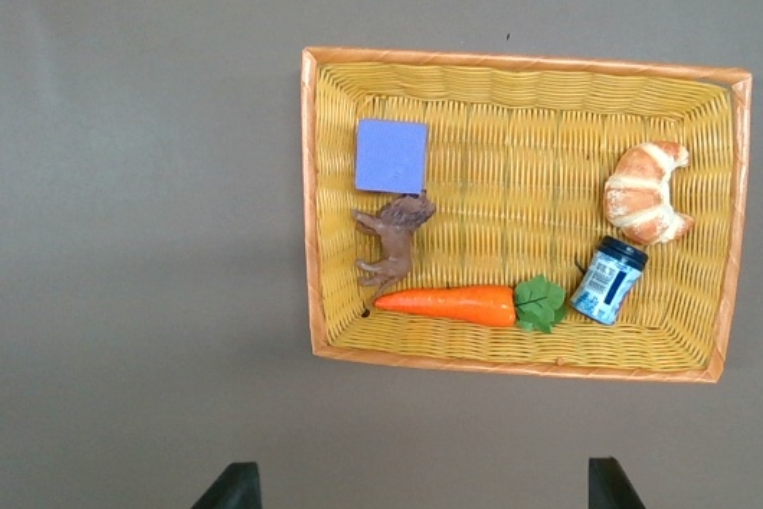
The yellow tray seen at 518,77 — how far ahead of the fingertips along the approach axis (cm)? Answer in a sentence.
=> The along-axis distance from the fingertips to the yellow tray seen at 518,77 works out to 34.4 cm.
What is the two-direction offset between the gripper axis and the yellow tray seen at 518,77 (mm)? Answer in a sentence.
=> The sideways and vertical offset from the gripper's axis to the yellow tray seen at 518,77 is 62 mm right and 184 mm up.
